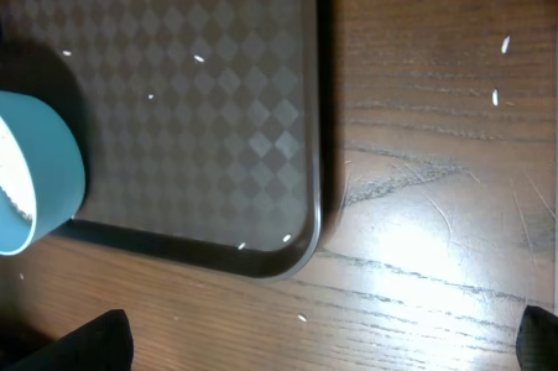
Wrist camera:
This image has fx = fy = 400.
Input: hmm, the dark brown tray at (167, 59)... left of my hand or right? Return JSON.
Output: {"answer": "left"}
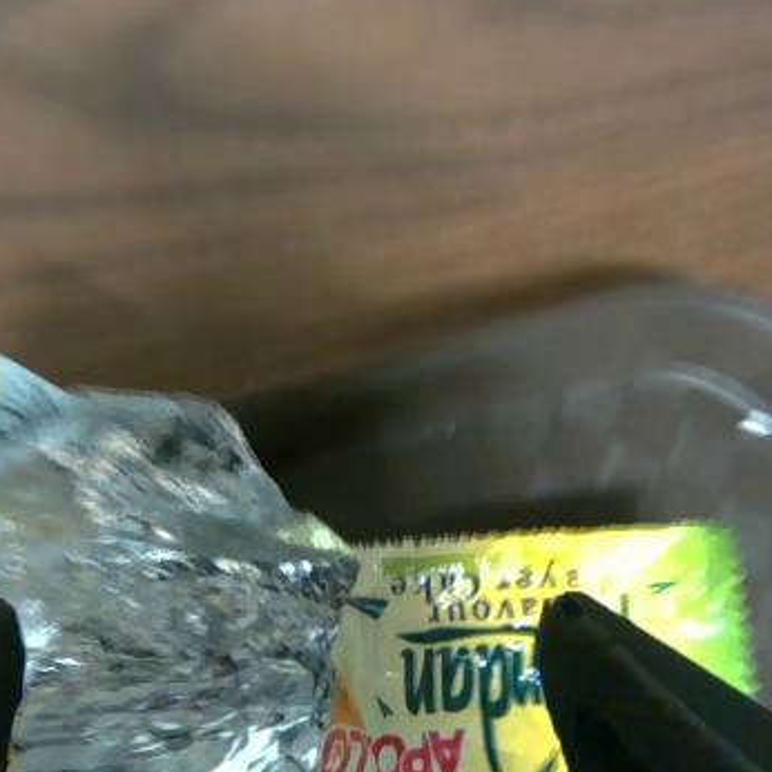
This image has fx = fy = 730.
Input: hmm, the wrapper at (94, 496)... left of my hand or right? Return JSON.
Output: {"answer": "left"}
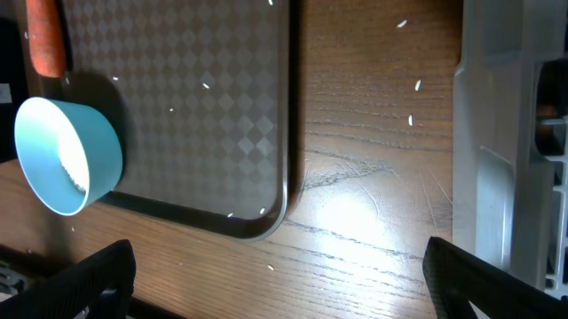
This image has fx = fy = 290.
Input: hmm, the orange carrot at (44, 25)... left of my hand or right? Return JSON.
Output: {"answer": "left"}
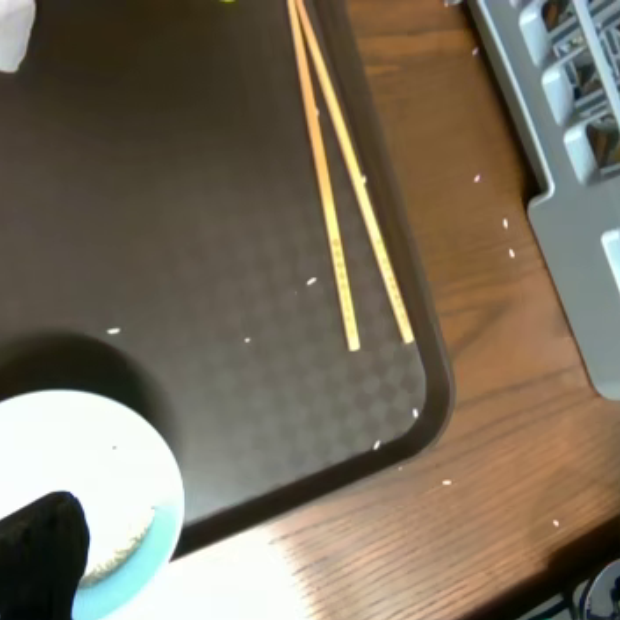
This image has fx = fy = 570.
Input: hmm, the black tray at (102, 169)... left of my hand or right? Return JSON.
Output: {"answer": "left"}
